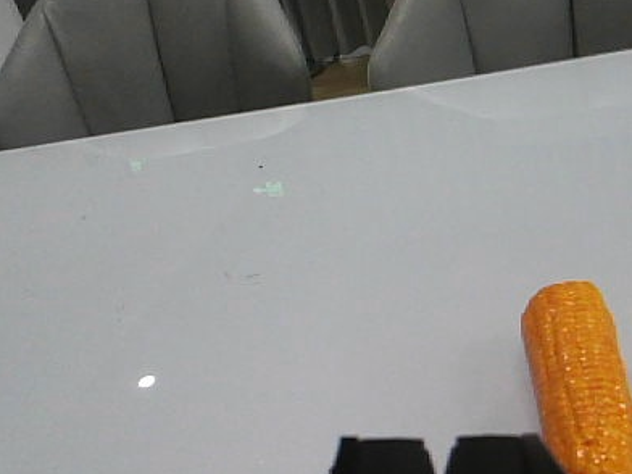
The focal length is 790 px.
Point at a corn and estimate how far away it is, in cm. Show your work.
Pixel: (586, 405)
Edges: (540, 413), (629, 390)
Span in the image = sqrt((629 - 540)^2 + (413 - 390)^2) = 92 px
True span: about 3.8 cm
Distance = focal length * true span / span in the image = 790 * 3.8 / 92 = 32.6 cm
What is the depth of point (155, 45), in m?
1.20
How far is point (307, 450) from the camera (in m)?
0.39
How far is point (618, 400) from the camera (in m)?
0.32
